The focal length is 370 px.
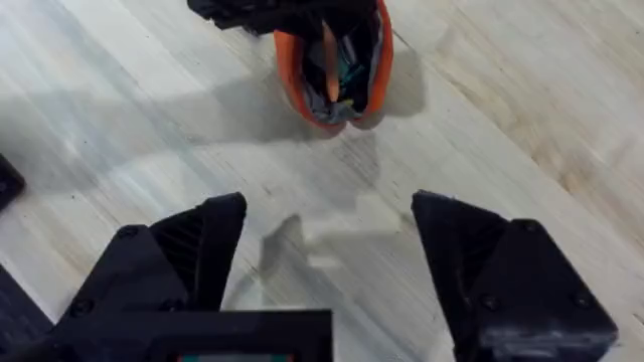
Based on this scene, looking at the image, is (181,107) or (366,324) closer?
(366,324)

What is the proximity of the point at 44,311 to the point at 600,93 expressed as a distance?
1.958ft

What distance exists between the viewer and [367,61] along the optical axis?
0.346m

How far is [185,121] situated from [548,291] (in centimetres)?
35.4

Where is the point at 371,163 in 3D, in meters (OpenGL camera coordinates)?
(0.046, 0.012, -0.371)

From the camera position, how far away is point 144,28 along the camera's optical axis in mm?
389

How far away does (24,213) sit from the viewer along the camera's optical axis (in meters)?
0.370

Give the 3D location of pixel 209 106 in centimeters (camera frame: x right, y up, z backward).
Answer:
(-12.0, 7.2, -38.0)

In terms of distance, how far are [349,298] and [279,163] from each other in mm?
150

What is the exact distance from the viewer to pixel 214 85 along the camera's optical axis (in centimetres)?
38.2

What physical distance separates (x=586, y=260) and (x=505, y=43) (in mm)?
232

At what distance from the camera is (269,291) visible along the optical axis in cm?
35.9

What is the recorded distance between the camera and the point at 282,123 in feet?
1.236

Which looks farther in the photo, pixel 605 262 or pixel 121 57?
pixel 121 57

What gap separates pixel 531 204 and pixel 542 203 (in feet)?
0.036

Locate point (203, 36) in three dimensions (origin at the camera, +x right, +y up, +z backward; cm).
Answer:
(-12.9, 14.7, -38.8)

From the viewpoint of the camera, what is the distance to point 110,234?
36.7 cm

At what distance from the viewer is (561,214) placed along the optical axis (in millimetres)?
363

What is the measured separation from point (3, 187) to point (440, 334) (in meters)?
0.450

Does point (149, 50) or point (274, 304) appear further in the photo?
point (149, 50)

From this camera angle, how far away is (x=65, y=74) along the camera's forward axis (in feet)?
1.263
